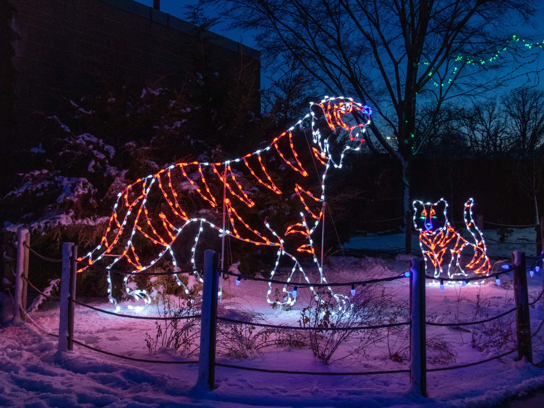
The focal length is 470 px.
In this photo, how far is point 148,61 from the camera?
31.9ft

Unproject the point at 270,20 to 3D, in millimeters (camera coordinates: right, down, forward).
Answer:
(-37, -6592, 17048)

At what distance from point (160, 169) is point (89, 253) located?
189 cm

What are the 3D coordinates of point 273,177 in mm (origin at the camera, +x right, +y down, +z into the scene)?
(34, -452, 8156)

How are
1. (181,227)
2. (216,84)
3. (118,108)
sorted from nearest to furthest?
1. (181,227)
2. (118,108)
3. (216,84)

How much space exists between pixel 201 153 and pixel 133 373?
5.21m

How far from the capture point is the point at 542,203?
68.6 feet

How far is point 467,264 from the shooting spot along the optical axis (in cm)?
974

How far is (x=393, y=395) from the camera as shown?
11.7 feet

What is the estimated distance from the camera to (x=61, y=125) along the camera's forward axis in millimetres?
7116

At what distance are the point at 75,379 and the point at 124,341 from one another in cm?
110

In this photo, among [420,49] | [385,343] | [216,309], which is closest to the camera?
[216,309]

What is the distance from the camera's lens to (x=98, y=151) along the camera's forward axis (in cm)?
711

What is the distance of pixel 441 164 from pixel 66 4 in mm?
16850

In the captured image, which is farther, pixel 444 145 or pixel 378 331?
pixel 444 145

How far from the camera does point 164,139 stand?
26.0 feet

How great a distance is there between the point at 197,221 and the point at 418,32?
476 inches

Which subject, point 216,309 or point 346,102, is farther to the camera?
point 346,102

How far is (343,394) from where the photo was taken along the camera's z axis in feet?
11.7

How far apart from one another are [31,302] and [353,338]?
15.5ft

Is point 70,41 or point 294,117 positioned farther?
point 294,117

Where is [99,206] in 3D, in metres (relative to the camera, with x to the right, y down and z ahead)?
(-2.56, 0.04, 7.09)

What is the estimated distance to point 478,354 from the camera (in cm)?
463
